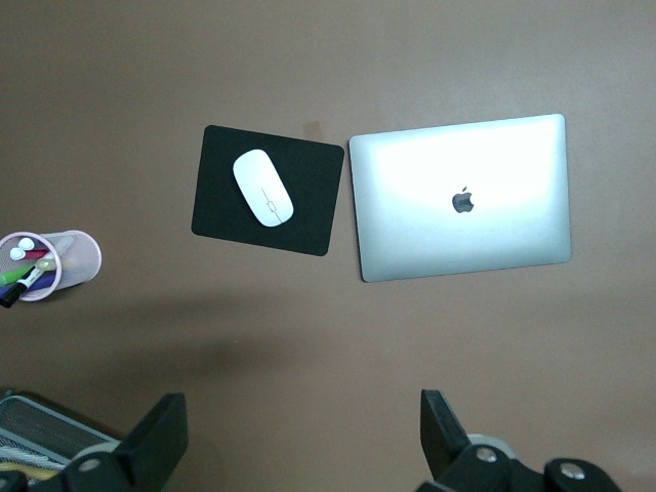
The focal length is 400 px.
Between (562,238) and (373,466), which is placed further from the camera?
(373,466)

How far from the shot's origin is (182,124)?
0.574 meters

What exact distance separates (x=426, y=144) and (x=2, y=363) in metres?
0.732

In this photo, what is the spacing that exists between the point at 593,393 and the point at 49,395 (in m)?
0.839

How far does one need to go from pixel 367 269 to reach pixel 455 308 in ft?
0.469

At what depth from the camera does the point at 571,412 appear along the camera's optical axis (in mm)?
593

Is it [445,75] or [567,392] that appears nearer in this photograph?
[445,75]

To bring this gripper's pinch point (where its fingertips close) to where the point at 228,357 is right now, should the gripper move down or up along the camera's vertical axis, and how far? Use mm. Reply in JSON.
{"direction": "down", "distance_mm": 101}

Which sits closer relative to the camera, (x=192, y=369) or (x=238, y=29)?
(x=238, y=29)

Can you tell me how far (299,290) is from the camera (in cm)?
59.2

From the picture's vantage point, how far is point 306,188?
576 mm

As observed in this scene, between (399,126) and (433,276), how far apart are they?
0.221 meters

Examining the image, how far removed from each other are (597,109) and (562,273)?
0.235 metres

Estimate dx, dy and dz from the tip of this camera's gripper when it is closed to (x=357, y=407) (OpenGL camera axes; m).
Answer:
(0.050, -0.178, -0.441)

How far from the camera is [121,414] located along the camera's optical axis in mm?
620

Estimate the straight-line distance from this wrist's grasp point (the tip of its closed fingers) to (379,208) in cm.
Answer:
43.1

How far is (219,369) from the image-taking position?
1.994ft

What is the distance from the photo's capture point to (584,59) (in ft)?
1.789

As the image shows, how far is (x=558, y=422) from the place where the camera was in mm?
596

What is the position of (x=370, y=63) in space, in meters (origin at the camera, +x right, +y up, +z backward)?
(0.055, 0.264, -0.556)

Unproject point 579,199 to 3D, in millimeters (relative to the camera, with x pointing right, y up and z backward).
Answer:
(355, 73, -563)

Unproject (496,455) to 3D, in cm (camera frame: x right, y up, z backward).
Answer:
(4.3, -5.4, -10.3)

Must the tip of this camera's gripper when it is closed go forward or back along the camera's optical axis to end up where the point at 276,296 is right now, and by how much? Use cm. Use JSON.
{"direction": "forward", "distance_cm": 43.0}

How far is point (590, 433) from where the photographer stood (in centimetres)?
59.5

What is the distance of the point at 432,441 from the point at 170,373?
22.47 inches
